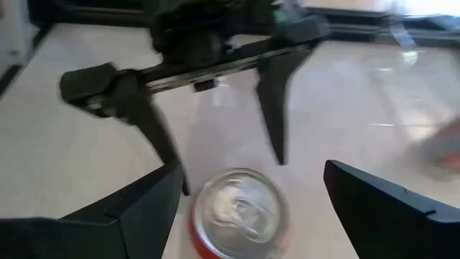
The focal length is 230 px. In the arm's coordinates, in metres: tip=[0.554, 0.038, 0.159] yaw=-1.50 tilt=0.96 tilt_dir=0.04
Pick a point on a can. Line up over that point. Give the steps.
Can: at (238, 224)
Spot straight below the gripper: (238, 235)
Gap right in the image ~ 0.001 m
Gap up in the image ~ 0.011 m
Image right, in the arm's axes = (cos(yaw), sin(yaw)) = (cos(-1.50), sin(-1.50)) = (0.071, -0.997)
Image up, in the arm's axes = (-sin(yaw), cos(yaw)) = (0.997, 0.071)
Move = gap right * image right + gap up * image up = 0.001 * (0.071, -0.997) + 0.011 * (0.997, 0.071) = (0.011, 0.000) m
Target = tip + move = (0.554, 0.038) + (0.011, 0.000) = (0.565, 0.038) m
Distance to move = sqrt(0.011**2 + 0.000**2) = 0.011 m
Lined up to begin with (within 0.02 m)? 0.011 < 0.02, so yes
